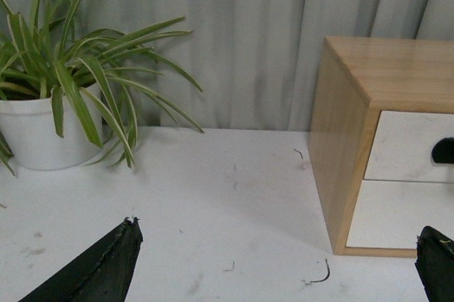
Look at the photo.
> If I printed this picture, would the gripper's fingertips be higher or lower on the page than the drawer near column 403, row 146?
lower
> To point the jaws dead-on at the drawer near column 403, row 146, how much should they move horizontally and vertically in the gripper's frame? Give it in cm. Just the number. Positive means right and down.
(15.1, 9.9)
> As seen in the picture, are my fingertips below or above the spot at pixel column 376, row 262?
above
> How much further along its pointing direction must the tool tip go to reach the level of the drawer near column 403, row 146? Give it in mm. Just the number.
221
